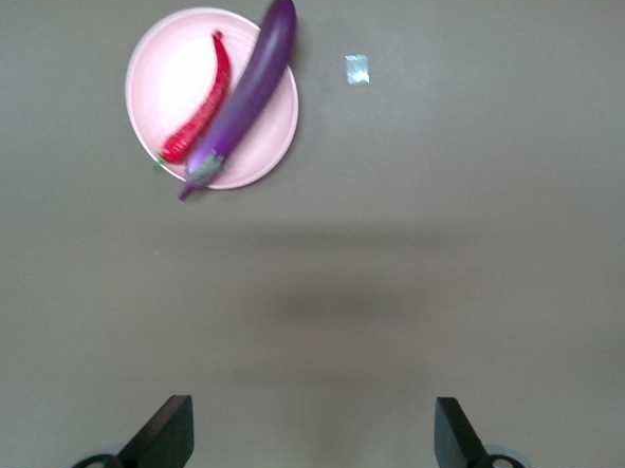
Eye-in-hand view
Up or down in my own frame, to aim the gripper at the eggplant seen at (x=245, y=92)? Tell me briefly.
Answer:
Move up.
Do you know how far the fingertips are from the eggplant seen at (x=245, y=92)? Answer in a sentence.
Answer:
Measured from the fingertips, the eggplant seen at (x=245, y=92) is 14.6 inches away.
